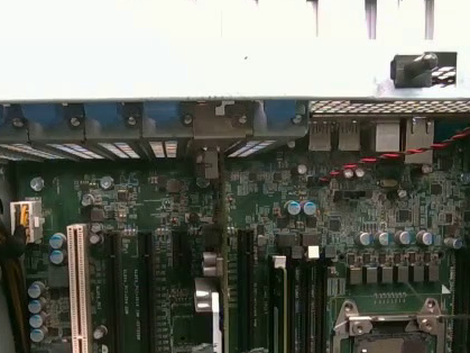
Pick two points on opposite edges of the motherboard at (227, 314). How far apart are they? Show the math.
True span ≈ 27.4 cm
Edge pixels: (31, 334), (455, 291)
Span in pixels = √((455 - 31)² + (334 - 291)²) = 426 px
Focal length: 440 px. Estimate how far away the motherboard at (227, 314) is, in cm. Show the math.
Depth = focal length · true span / span in pixels = 440 · 27.4 / 426 = 28.3 cm
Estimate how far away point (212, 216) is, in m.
0.276
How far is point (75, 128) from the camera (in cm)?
16.0
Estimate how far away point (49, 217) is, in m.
0.270
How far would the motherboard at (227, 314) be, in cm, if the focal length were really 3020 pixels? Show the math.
Depth = focal length · true span / span in pixels = 3020 · 27.4 / 426 = 194.2 cm
